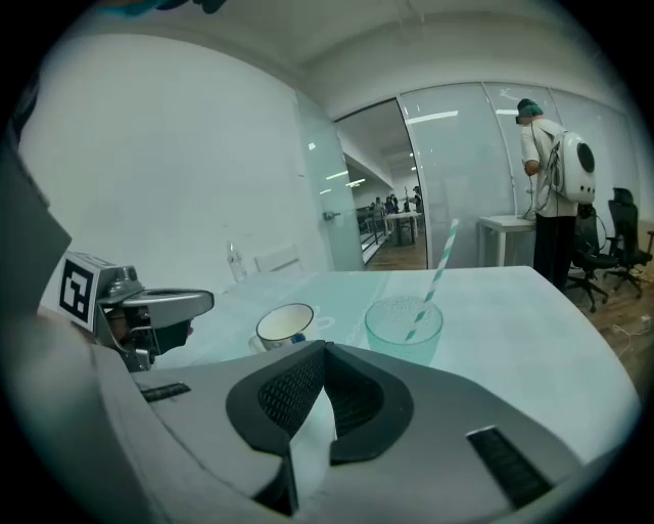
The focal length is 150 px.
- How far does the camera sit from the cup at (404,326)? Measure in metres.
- Approximately 0.153m.
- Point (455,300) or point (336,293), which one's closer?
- Point (455,300) is closer.
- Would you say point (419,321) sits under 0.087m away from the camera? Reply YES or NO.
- NO.
